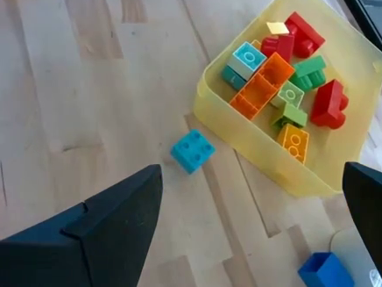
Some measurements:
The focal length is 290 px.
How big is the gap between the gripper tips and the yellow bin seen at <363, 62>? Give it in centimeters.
I estimate 39.5 cm.

